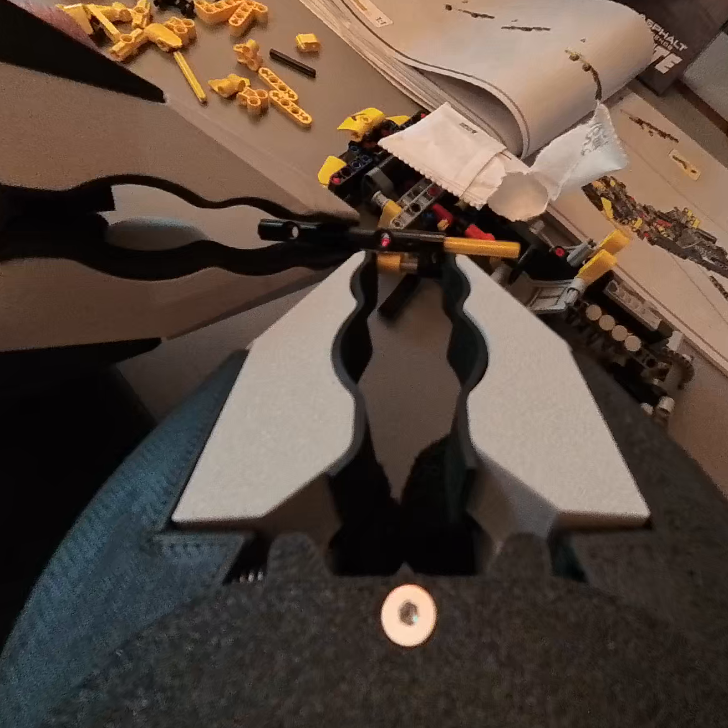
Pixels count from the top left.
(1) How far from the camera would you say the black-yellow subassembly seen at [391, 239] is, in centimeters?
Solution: Maybe 14.2 cm.
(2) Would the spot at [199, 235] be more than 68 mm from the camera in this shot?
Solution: yes
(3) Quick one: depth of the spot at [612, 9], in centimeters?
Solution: I'd estimate 29.7 cm.
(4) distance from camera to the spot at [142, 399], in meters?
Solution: About 0.199 m from the camera.
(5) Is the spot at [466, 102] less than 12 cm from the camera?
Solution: no
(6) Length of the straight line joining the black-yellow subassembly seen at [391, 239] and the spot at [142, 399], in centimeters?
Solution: approx 12.6 cm
